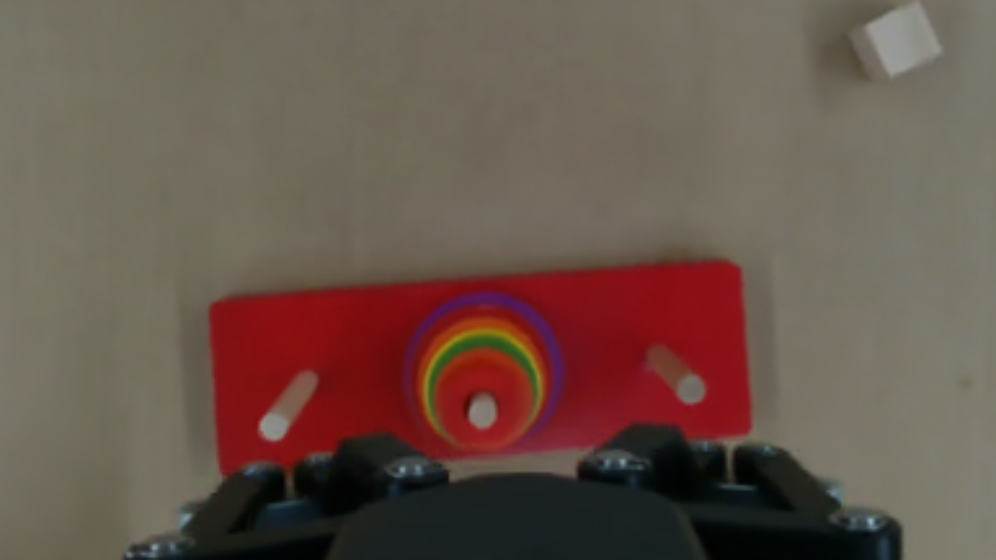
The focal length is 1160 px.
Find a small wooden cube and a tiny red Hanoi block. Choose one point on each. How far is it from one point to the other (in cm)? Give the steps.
Small wooden cube: at (899, 45), depth: about 39.3 cm
Tiny red Hanoi block: at (496, 365), depth: about 35.0 cm
Gap across the image: about 16.7 cm
Depth gap = 39.3 - 35.0 = 4.3 cm
Total distance = sqrt(gap across the image^2 + depth gap^2) = sqrt(16.7^2 + 4.3^2) = 17.2 cm
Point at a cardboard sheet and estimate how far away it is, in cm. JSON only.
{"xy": [37, 143], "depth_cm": 40.1}
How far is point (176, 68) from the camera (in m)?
0.403
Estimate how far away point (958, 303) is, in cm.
41.5
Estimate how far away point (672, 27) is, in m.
0.410
